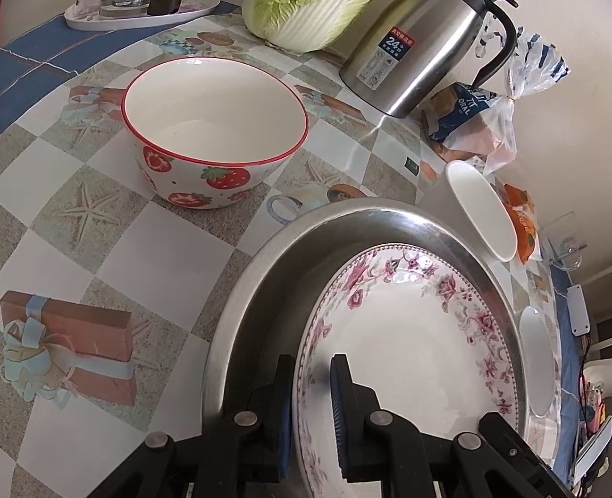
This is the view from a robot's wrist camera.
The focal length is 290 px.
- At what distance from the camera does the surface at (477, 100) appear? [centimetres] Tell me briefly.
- The surface at (477, 100) lies at roughly 31.5 centimetres from the camera.
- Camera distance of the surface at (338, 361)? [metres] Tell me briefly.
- From where the picture was taken, the surface at (338, 361) is about 0.108 metres away.
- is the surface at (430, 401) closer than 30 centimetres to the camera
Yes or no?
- yes
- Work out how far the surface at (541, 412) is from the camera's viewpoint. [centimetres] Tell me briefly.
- From the viewpoint of this photo, the surface at (541, 412) is 17.6 centimetres away.
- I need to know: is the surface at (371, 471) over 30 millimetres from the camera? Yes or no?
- yes
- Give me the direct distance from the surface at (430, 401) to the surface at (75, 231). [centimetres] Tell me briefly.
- distance from the surface at (430, 401) to the surface at (75, 231) is roughly 24.4 centimetres
